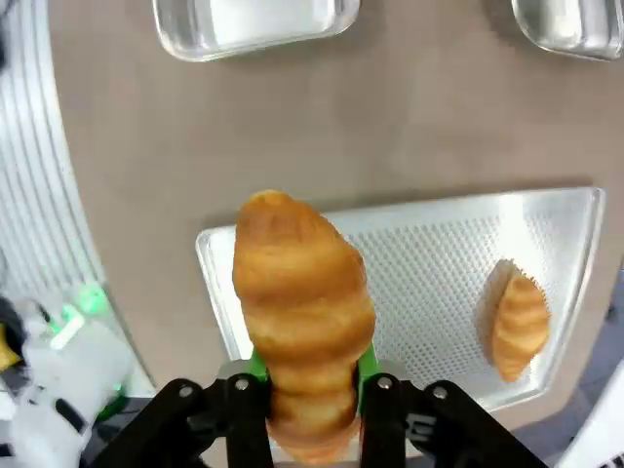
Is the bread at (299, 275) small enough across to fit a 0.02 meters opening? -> No
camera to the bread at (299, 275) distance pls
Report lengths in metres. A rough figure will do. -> 0.10
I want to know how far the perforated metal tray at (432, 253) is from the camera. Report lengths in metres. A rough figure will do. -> 0.31
